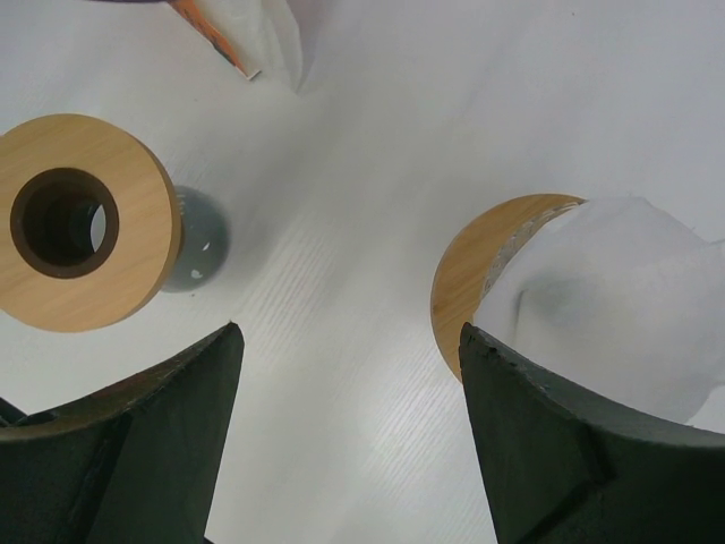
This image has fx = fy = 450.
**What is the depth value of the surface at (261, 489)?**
384 millimetres

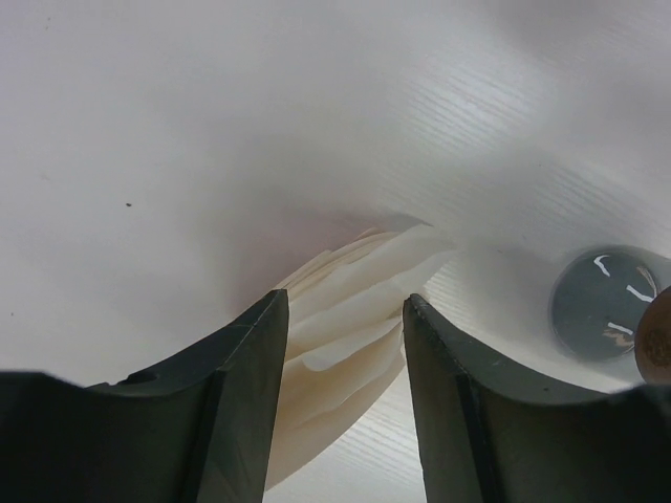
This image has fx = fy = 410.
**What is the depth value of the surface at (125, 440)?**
49 millimetres

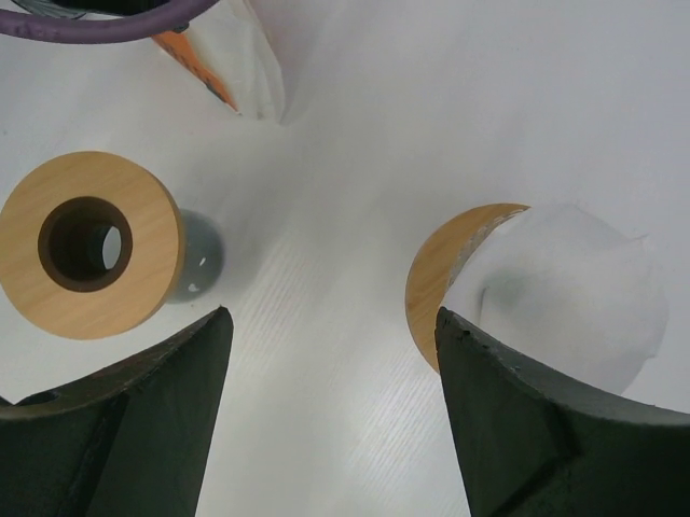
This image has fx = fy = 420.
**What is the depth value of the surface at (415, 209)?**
402 millimetres

